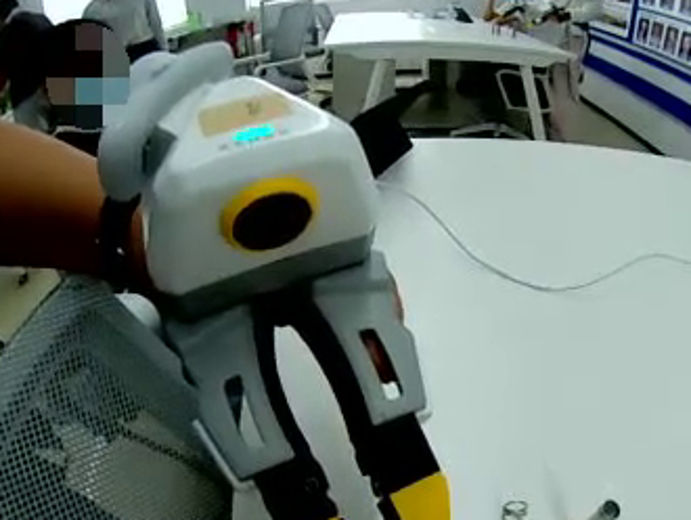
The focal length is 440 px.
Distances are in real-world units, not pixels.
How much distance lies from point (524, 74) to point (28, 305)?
253.3 cm

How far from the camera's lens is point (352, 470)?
26.6 cm

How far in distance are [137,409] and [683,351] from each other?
45.5cm

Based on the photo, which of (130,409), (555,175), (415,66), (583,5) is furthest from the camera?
(415,66)

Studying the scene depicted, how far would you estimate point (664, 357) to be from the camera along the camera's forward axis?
31.3 cm

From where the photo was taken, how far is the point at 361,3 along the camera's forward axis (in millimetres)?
3776

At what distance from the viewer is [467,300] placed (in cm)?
39.2

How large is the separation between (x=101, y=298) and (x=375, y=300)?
7.29 inches

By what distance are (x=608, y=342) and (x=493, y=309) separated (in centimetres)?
11.0

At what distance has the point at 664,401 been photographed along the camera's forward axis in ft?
0.91

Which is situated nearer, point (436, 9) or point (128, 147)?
point (128, 147)

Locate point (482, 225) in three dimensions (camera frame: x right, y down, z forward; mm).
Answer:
(156, -43, 495)

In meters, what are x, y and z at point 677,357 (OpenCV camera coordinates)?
(0.299, 0.074, 0.311)

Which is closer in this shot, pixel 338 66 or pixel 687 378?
pixel 687 378

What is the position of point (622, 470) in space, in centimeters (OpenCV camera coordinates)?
(19.2, 13.9, 23.6)

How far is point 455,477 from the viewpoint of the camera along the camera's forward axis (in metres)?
0.25

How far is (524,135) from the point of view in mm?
2323

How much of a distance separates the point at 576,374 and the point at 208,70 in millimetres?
329

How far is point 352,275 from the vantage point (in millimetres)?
163

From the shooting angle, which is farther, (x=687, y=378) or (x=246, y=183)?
(x=687, y=378)

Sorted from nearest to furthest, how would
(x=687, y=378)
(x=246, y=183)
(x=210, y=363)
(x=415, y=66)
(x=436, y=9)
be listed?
(x=246, y=183), (x=210, y=363), (x=687, y=378), (x=436, y=9), (x=415, y=66)

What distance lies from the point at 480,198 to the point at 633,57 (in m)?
3.45

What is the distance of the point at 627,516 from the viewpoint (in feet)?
0.68
